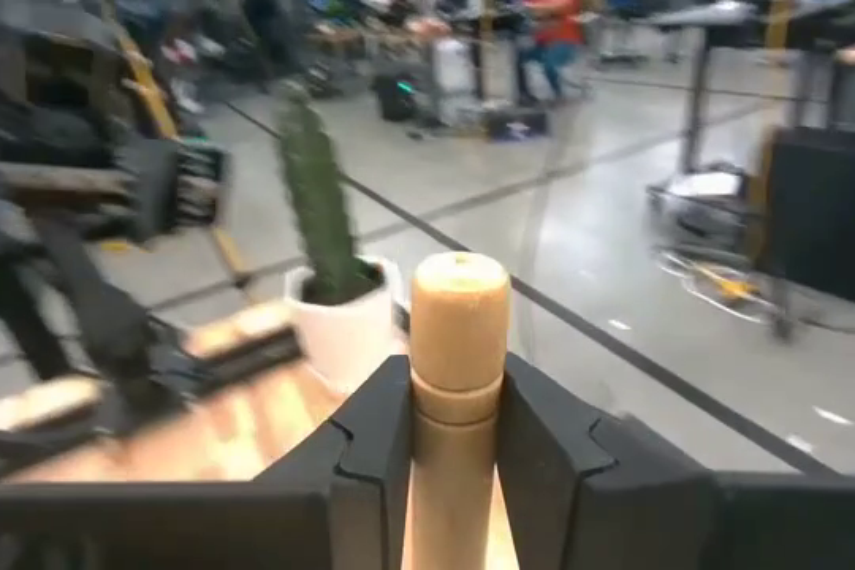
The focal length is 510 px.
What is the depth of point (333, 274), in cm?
60.7
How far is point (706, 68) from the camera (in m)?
2.572
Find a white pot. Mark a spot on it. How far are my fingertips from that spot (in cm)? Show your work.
Where the fingertips would meet: pixel (450, 375), depth ~ 10.9 cm
White pot: pixel (347, 333), depth ~ 59.9 cm
Ahead = object depth - fingertip depth = 59.9 - 10.9 = 49.0 cm
Right of the fingertips ~ -7.3 cm
Down from the fingertips ~ 3.5 cm
Distance = sqrt(ahead**2 + right**2 + down**2) = sqrt(49.0**2 + (-7.3)**2 + 3.5**2) = 49.7 cm
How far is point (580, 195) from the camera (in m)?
3.212
